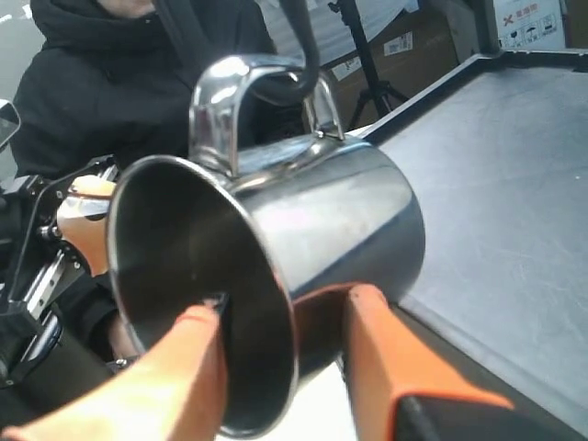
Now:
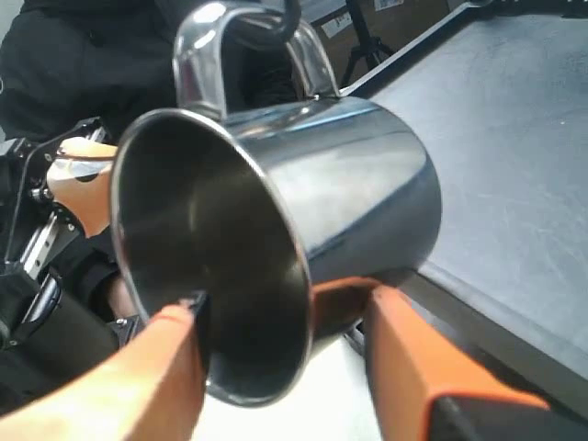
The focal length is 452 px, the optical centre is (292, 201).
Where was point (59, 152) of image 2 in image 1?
[70, 189]
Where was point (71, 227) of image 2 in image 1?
[77, 265]
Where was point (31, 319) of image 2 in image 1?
[30, 357]
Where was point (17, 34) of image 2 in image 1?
[37, 71]
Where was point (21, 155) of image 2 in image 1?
[33, 192]
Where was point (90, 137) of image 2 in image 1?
[102, 175]
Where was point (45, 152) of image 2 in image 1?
[57, 189]
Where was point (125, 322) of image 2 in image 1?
[125, 362]
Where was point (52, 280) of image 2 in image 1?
[54, 318]
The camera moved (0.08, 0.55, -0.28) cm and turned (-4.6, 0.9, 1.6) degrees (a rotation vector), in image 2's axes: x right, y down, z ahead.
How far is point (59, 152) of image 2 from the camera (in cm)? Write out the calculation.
Same point in image 1: (70, 189)
Lens distortion: small
Corrected for the turn = (70, 189) rotated by (4.6, -0.9, -1.6) degrees = (59, 159)
Shift in y = 159 - 152 = 7 px, too small to triangulate
Depth: about 30.7 cm
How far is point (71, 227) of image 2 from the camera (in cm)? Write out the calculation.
Same point in image 1: (77, 265)
Lens distortion: small
Corrected for the turn = (77, 265) rotated by (4.6, -0.9, -1.6) degrees = (72, 235)
Shift in y = 235 - 227 = 8 px, too small to triangulate
Depth: about 31.3 cm
